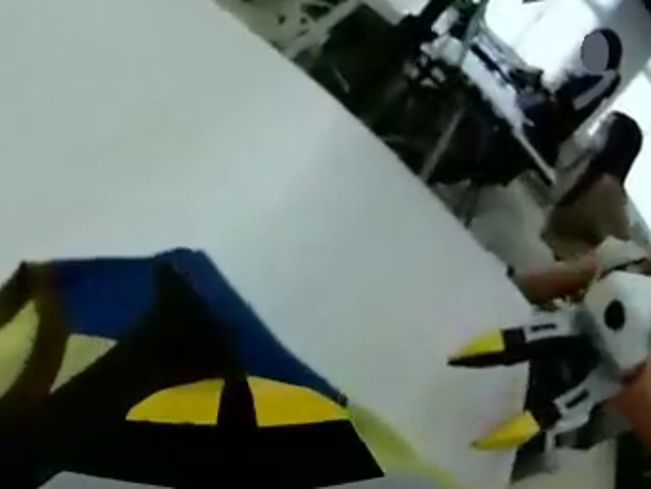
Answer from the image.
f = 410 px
camera depth of the spot at pixel (478,169): 202 cm
further back: the spot at pixel (449,488) or the spot at pixel (325,197): the spot at pixel (325,197)
range delta the spot at pixel (546,6) minus the spot at pixel (86,127): 291 cm
point-to-point distance the spot at pixel (546,6)–the spot at pixel (86,127): 450 cm
closest between the spot at pixel (294,109) and the spot at pixel (407,115): the spot at pixel (294,109)
